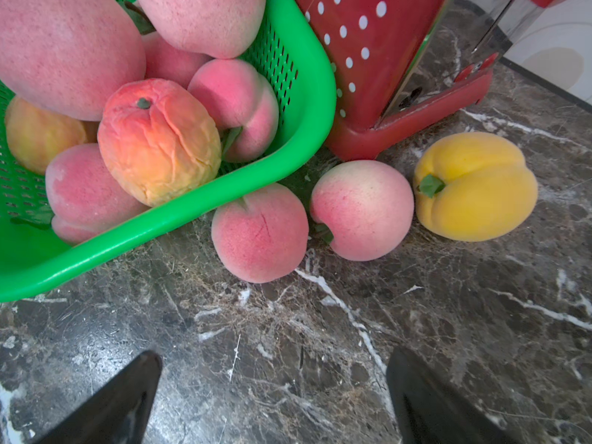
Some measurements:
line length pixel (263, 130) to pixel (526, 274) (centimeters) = 26.6
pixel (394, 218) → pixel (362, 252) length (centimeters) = 3.2
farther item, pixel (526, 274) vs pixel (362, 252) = pixel (526, 274)
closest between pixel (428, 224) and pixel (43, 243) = pixel (43, 243)
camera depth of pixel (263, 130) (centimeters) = 19.2
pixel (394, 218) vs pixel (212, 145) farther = pixel (394, 218)
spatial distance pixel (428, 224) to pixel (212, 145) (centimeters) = 18.7
